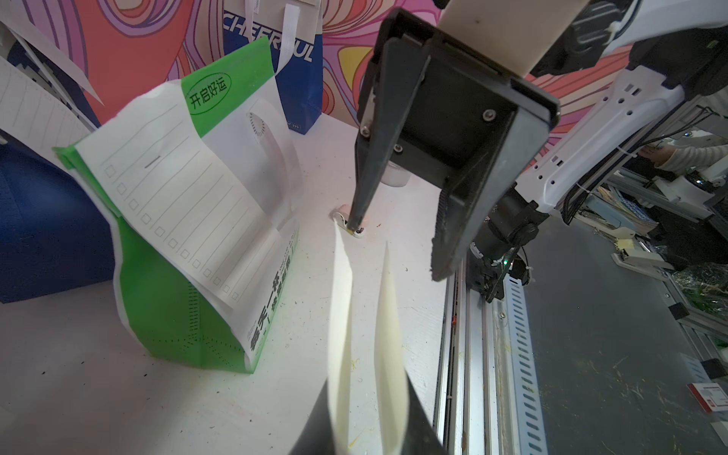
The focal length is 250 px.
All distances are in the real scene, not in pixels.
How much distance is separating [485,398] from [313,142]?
577 millimetres

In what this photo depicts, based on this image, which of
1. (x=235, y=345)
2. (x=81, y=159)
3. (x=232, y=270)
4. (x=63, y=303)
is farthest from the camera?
(x=63, y=303)

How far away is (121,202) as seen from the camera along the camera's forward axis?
125mm

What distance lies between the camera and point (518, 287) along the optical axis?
49.9cm

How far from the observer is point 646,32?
246mm

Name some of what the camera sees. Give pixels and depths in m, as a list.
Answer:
- green-white bag (170, 327): 0.227 m
- lined receipt (185, 213): 0.158 m

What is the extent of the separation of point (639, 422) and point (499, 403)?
238 millimetres

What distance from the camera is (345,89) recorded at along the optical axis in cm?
73.1

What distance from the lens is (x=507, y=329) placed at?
0.429 meters

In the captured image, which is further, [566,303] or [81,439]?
[566,303]

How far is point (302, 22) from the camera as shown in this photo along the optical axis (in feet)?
1.643

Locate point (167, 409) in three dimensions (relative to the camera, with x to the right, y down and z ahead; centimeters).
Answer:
(-20.3, 17.8, 25.9)

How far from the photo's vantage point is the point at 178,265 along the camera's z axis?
0.156m

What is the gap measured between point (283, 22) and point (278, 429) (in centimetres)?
63.3

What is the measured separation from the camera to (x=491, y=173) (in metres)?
0.116

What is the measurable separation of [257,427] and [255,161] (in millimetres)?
258

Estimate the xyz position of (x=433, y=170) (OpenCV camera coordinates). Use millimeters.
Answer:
(44, -32, 164)

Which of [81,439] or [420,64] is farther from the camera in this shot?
[81,439]
